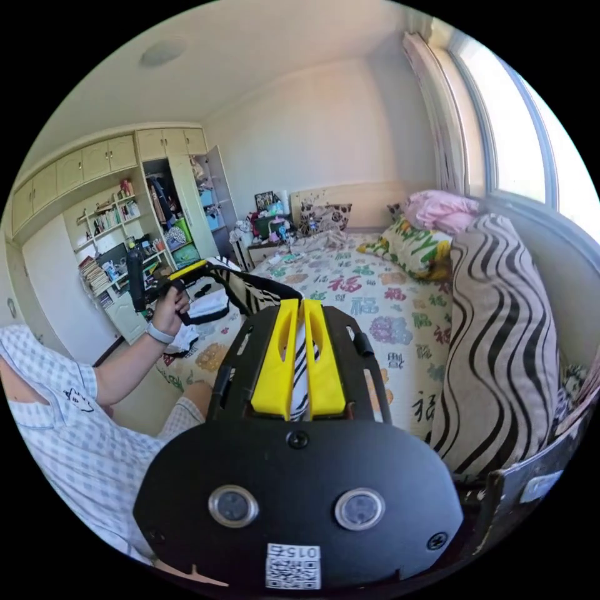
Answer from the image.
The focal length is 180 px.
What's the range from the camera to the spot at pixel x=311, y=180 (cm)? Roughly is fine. 204 centimetres
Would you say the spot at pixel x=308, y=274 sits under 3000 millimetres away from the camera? yes
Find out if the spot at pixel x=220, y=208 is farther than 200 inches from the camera no
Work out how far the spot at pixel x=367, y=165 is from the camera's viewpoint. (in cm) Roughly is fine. 165 centimetres
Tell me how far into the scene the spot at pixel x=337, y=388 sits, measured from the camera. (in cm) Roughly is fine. 7 centimetres
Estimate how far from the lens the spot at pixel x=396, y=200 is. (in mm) 1697 millimetres
